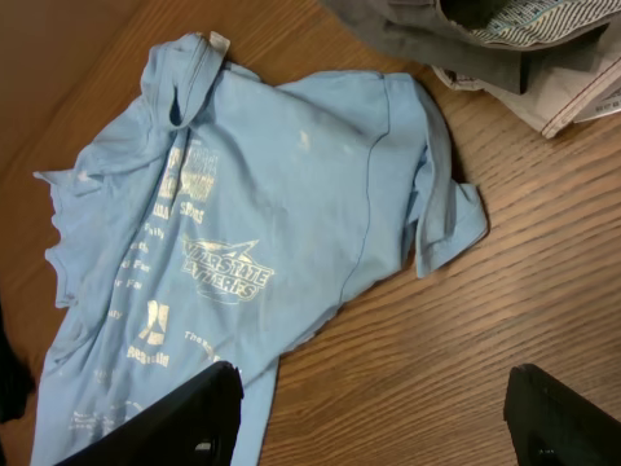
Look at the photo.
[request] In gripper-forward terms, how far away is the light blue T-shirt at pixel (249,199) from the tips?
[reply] Approximately 10.7in.
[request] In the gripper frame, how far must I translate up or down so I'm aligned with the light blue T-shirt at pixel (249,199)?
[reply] Down 2.2in.
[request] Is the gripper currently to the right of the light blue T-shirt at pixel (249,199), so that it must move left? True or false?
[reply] True
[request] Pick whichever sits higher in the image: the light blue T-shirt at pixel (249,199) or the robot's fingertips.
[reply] The light blue T-shirt at pixel (249,199).
